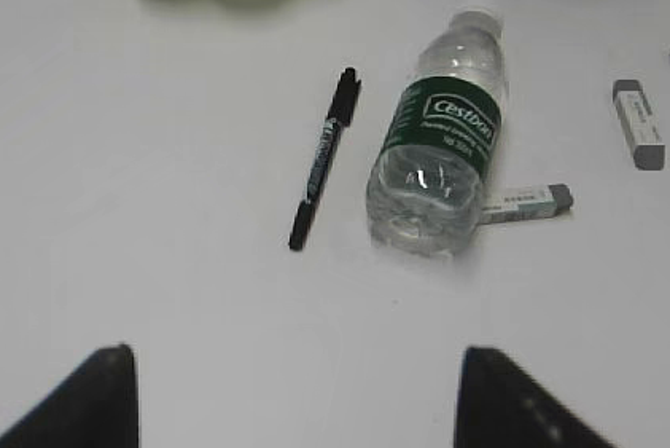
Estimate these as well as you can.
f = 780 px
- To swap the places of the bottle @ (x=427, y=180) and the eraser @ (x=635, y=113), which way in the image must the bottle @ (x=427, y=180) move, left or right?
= right
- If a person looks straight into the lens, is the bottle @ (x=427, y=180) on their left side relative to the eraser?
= no
